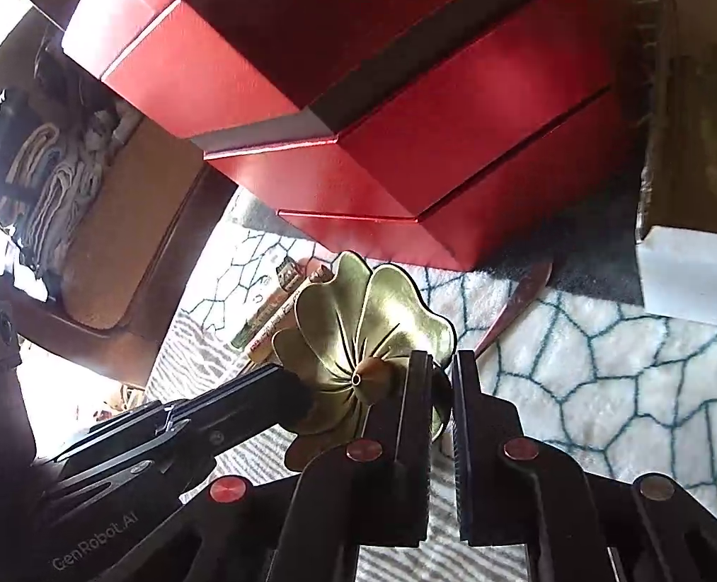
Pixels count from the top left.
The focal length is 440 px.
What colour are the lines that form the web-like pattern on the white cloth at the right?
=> The lines are a dark teal colour.
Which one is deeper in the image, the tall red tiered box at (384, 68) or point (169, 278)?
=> point (169, 278)
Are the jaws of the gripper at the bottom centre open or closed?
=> Nearly closed, with a narrow gap
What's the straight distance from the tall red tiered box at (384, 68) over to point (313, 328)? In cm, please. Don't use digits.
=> nine centimetres
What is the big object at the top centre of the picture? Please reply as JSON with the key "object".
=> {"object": "a shiny red angular box-like object with stacked tiers"}
